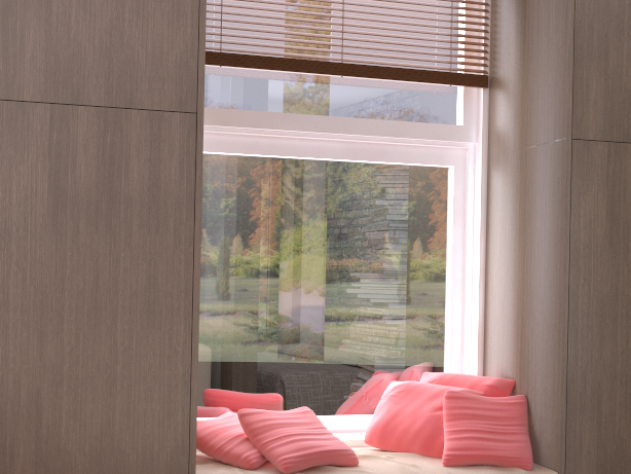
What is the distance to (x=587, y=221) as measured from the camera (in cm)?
357

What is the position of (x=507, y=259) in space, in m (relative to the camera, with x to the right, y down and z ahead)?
(0.81, 0.10, 3.93)

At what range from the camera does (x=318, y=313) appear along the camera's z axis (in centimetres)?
397

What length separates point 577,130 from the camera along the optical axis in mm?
3572

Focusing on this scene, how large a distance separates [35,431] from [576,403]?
2.01 m

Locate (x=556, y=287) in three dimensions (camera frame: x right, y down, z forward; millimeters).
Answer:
(925, 196, 3574)

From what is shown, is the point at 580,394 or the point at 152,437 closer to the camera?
the point at 152,437

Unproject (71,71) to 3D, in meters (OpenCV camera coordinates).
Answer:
(-0.80, -0.54, 2.98)

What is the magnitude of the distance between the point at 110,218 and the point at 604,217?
189cm

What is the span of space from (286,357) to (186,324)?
0.94 metres

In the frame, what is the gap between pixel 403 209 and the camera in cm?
412

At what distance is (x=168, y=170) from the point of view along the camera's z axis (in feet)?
10.1

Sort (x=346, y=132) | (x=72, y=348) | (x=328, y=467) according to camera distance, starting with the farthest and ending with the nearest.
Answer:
(x=346, y=132)
(x=328, y=467)
(x=72, y=348)

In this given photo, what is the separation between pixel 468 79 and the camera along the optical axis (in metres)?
4.07

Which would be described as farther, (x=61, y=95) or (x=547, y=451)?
(x=547, y=451)

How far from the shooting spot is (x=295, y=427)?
138 inches

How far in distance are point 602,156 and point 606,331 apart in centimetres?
67

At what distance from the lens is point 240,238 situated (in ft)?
12.7

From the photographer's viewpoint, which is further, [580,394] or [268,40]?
[268,40]

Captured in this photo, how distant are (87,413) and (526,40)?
2.32 meters

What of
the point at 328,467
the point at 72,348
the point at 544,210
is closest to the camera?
the point at 72,348

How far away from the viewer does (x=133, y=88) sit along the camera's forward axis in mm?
3039

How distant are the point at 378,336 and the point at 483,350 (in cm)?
47
